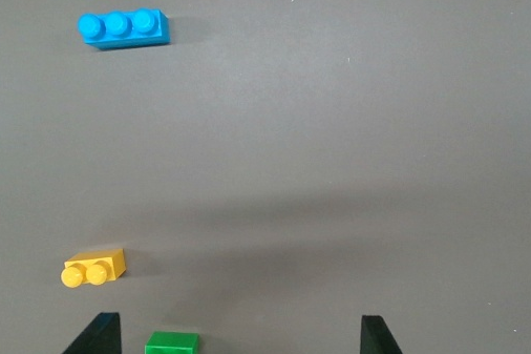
camera fixed. does the green brick @ 168,349 move left or right to get centred horizontally? -> Right
Sideways direction to move the gripper away from the block @ 143,27? -> Right
Picture-wise, does getting the green brick @ 168,349 to the block @ 143,27 require moving it down or up? -> Up
